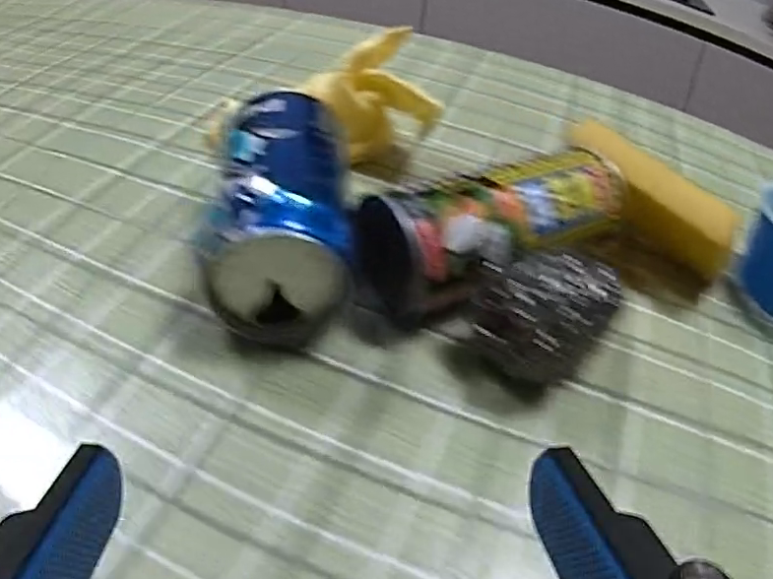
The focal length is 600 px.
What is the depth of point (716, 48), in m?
1.215
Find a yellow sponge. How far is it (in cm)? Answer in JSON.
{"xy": [672, 215], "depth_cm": 25.6}
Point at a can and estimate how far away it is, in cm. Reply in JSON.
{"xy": [273, 241], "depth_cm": 20.1}
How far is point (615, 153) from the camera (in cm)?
27.2
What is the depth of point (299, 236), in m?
0.200
